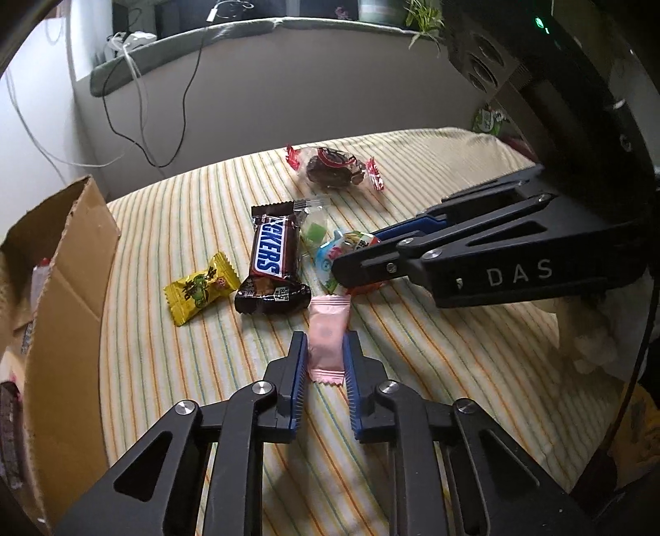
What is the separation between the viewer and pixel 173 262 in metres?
0.15

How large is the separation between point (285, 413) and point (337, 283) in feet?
0.26

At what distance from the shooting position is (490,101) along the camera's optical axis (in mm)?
94

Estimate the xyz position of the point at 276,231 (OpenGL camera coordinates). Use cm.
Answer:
(-2.9, 2.5, -14.9)

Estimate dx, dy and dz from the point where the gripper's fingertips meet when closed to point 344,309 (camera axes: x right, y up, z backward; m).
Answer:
(0.010, 0.016, -0.002)

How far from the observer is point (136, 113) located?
344mm

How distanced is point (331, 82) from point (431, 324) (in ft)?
1.95

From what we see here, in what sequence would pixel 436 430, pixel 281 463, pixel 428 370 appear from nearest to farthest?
1. pixel 436 430
2. pixel 281 463
3. pixel 428 370

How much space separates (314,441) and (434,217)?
0.13 m

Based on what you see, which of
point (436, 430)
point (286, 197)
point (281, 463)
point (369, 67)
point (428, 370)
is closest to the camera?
point (436, 430)

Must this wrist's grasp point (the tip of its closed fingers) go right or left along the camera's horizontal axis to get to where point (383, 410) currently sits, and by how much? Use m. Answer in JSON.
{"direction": "right", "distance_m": 0.018}

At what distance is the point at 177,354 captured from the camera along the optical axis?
118 mm

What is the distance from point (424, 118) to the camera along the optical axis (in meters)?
0.64

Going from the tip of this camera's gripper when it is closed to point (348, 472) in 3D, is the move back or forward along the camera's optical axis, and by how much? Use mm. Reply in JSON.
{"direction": "back", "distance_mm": 44}

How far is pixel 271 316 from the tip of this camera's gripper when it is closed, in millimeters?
32

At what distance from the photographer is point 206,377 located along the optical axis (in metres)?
0.11

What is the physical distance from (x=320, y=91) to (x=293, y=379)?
62.4cm

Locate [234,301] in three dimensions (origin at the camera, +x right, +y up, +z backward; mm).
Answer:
(-53, -16, -141)

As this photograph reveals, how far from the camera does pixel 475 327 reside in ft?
0.44

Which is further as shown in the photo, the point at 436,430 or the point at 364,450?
the point at 364,450

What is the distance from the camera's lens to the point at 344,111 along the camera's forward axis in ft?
1.82

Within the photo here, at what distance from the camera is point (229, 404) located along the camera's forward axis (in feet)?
0.22

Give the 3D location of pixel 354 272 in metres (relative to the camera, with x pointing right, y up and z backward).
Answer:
(0.015, 0.001, -0.127)

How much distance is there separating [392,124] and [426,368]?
0.72 m

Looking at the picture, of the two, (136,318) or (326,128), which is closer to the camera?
(136,318)

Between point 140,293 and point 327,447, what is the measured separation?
0.486 ft
